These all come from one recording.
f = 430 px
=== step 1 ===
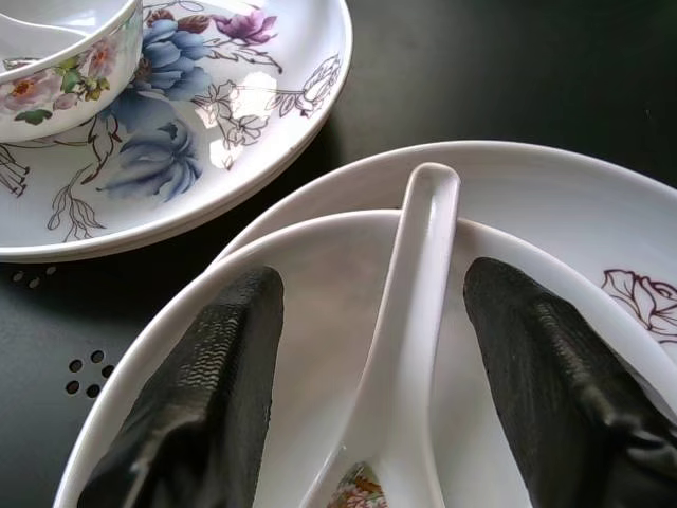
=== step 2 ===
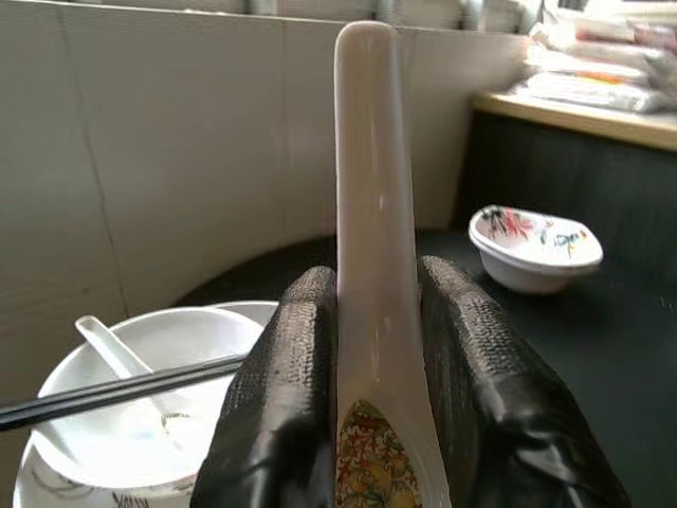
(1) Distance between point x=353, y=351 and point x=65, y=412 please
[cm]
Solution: 20.7
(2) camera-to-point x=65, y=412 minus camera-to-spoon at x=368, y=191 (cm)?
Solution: 12.6
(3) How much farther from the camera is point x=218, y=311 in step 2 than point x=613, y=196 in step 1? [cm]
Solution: 17.2
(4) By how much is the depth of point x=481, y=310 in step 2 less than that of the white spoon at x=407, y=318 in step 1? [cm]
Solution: 3.7
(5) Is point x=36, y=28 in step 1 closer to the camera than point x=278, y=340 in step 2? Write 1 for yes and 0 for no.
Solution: 0
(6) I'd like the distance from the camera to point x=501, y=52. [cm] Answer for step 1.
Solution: 24.2
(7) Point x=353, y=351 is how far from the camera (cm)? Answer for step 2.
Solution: 9.2
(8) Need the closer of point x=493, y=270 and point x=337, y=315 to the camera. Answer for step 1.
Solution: point x=493, y=270
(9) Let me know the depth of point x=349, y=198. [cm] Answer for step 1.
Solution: 13.9
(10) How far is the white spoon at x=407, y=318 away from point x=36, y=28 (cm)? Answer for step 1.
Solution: 21.0
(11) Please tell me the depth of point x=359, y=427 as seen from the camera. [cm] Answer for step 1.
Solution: 11.0
